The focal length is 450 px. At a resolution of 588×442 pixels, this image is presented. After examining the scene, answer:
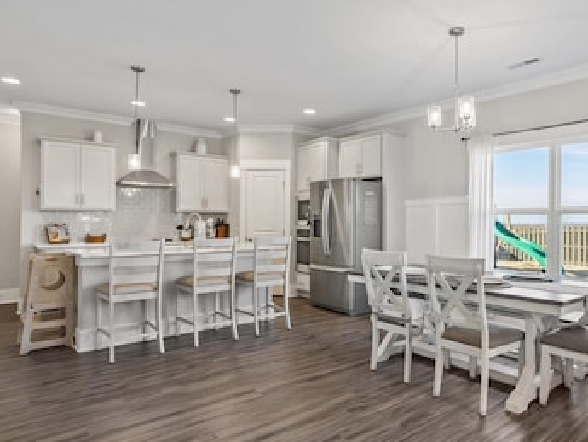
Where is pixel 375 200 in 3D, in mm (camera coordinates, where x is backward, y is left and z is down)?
(-5943, -1137, -276)

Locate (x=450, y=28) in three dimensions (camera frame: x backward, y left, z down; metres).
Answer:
(-3.33, -1.23, -1.50)

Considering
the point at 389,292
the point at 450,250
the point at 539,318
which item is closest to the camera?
the point at 539,318

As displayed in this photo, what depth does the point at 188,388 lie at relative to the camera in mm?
3389

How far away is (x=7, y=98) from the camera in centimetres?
613

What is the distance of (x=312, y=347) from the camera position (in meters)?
4.30

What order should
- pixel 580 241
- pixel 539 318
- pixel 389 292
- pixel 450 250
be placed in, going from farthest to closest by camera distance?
pixel 450 250 > pixel 580 241 > pixel 389 292 > pixel 539 318

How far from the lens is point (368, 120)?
655 cm

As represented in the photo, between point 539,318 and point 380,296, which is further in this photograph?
point 380,296

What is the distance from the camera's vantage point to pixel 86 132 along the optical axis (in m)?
6.83

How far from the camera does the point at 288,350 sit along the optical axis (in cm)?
422

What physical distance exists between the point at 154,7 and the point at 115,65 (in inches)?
61.2

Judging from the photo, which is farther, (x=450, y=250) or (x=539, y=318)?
(x=450, y=250)

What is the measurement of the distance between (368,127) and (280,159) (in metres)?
1.55

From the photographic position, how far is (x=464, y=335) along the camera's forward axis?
285 centimetres

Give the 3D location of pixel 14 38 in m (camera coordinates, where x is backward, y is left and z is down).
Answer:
(-4.10, 2.24, -1.50)

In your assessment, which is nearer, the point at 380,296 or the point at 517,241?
the point at 380,296

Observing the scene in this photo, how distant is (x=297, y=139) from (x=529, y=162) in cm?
381

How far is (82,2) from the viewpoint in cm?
332

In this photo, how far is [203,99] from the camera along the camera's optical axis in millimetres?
5844

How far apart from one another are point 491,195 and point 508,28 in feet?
6.53

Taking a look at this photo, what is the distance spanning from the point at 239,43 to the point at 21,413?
121 inches

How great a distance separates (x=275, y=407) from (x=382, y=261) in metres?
1.24
